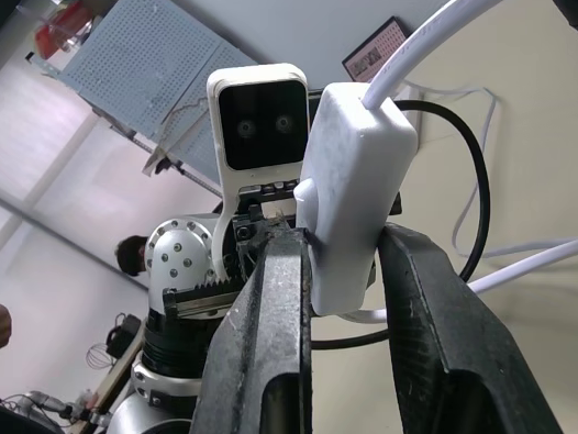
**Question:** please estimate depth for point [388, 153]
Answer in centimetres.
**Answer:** roughly 8.4 cm

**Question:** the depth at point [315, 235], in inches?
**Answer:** roughly 4.0 in

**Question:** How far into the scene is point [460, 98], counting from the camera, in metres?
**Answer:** roughly 0.529 m

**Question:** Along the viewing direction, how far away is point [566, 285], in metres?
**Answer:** roughly 0.248 m

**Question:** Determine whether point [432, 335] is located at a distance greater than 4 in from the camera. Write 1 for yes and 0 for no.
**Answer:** 0

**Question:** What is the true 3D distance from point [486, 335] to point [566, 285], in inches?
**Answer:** roughly 9.0 in

